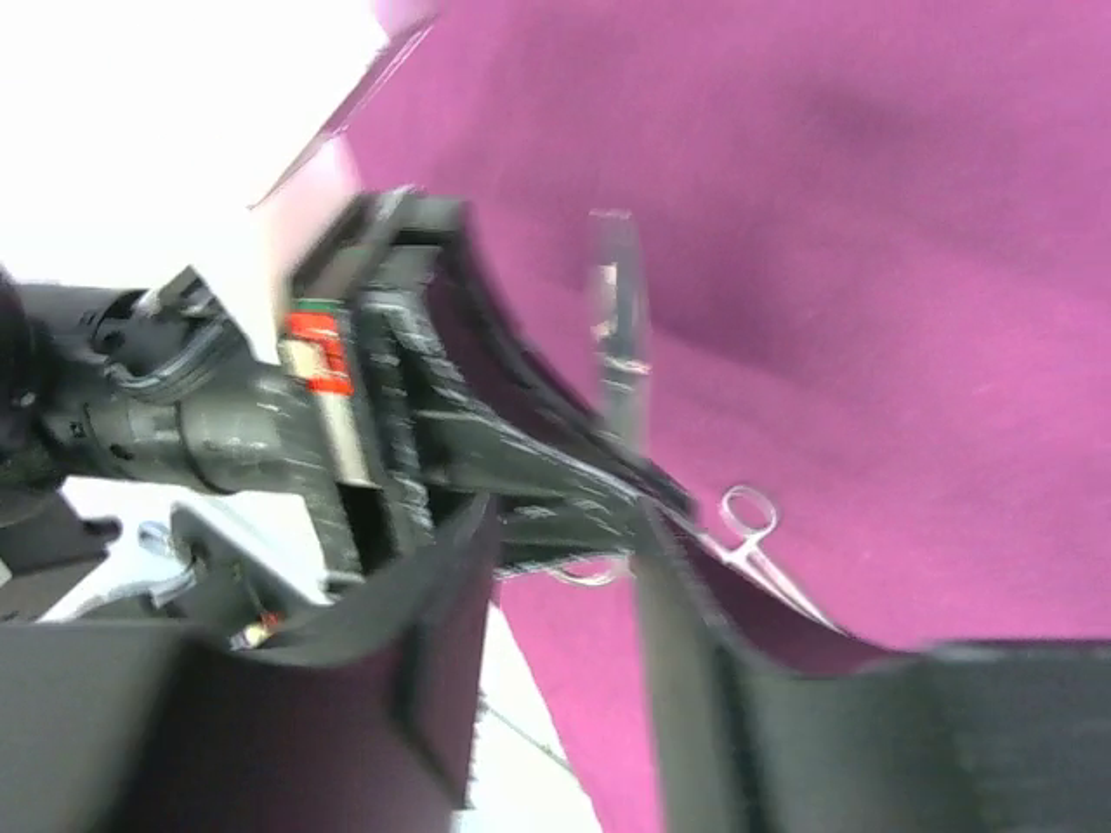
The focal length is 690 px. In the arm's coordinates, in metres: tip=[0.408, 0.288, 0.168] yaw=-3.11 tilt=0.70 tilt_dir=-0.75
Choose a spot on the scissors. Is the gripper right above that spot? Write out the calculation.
Scissors: at (747, 556)
Spot straight below the gripper: (764, 343)
Gap right in the picture ≈ 0.002 m
Gap up in the picture ≈ -0.102 m
Picture right, in the arm's axes = (cos(yaw), sin(yaw)) = (cos(-3.11), sin(-3.11)) = (-1.000, -0.032)
Picture up, in the arm's axes = (-sin(yaw), cos(yaw)) = (0.032, -1.000)
Move = gap right × picture right + gap up × picture up = 0.002 × (-1.000, -0.032) + (-0.102) × (0.032, -1.000) = (-0.005, 0.102) m
New position = tip + move = (0.408, 0.288) + (-0.005, 0.102) = (0.403, 0.390) m
Distance to move = √((-0.005)² + 0.102²) = 0.102 m
Lined up (within 0.02 m)? 0.102 ≥ 0.02, so no
